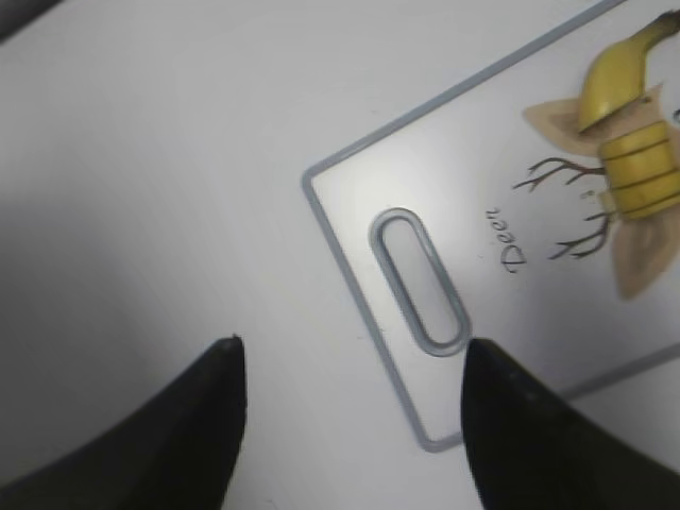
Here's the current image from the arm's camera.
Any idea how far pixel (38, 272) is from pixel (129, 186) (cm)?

10.9 cm

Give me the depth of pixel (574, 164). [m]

0.339 m

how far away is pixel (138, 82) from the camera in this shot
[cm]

41.8 cm

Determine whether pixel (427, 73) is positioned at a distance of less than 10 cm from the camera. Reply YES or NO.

NO

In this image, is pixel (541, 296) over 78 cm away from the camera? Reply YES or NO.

NO

